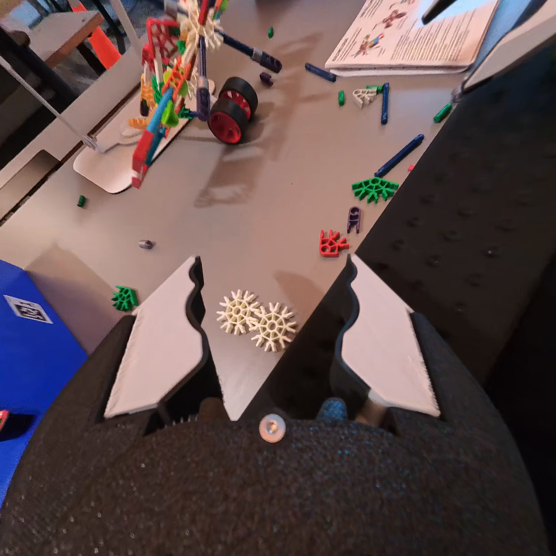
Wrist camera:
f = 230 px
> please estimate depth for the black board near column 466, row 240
15.0 cm.
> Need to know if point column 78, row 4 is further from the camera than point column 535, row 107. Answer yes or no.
Yes.
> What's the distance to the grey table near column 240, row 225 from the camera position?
23.4 cm.
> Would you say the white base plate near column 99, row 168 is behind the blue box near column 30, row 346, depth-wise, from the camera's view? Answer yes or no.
Yes.
